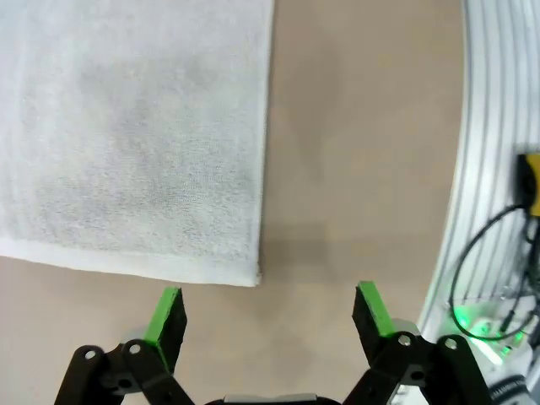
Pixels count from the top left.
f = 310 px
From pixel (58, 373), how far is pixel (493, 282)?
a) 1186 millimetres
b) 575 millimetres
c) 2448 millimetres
b
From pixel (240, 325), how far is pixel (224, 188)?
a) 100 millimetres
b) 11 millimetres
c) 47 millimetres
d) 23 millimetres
a
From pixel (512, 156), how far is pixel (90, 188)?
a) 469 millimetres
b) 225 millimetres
a
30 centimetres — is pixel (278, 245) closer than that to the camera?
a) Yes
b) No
a
